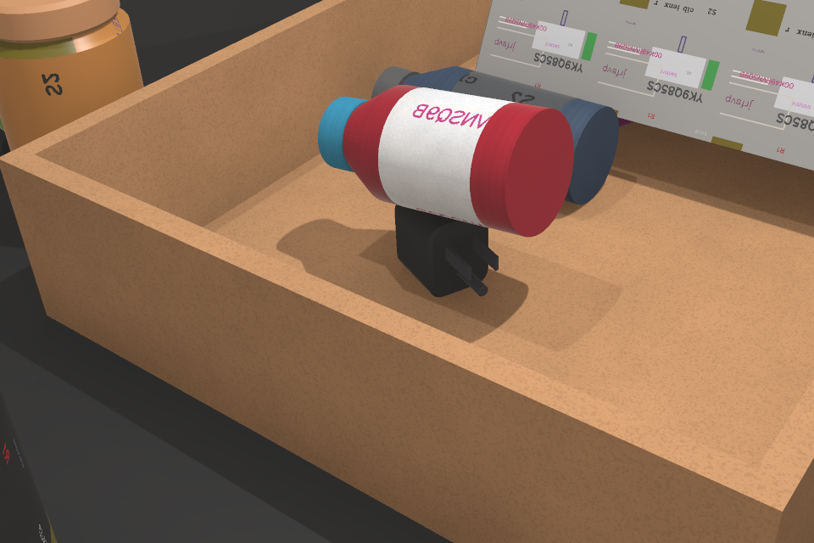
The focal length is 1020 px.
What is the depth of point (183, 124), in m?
0.441
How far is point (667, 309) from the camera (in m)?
0.407
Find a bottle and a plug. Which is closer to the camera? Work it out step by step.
Bottle: at (454, 155), depth ≈ 36.3 cm
Plug: at (443, 251), depth ≈ 40.6 cm
Compare the depths: 36.3 < 40.6
Answer: bottle
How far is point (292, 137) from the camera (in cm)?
50.2
